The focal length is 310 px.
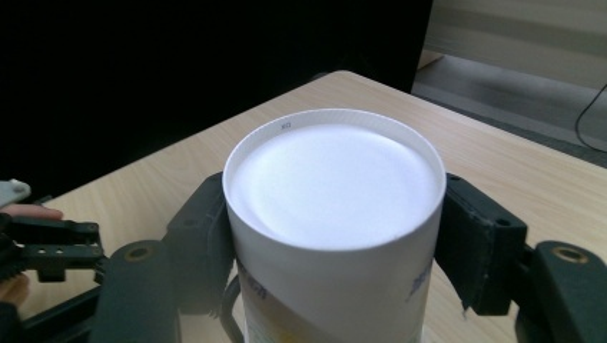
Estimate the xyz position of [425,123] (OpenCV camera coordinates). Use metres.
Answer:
(0.174, -0.068, 0.435)

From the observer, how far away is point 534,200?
312 millimetres

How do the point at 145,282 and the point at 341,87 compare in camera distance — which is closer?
the point at 145,282

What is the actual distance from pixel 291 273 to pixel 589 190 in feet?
1.266

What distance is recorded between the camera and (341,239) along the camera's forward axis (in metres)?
0.064

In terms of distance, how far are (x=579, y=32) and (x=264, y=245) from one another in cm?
160.8

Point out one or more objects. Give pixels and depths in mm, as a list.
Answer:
- topmost paper cup [332,193]: 75 mm

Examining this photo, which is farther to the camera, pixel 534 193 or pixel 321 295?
pixel 534 193

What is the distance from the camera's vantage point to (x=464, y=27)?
1467 mm

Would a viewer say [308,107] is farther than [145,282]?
Yes

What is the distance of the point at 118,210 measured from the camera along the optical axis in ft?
1.209

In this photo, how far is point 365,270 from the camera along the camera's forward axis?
6.2cm

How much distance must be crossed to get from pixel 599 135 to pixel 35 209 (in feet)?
6.047

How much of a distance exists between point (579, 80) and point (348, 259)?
1.638 meters

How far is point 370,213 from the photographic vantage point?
0.070 meters

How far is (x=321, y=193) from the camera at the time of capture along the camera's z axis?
0.246 ft

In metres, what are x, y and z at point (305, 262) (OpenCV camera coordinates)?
(0.001, 0.018, 0.061)

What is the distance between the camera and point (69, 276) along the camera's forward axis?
0.302m
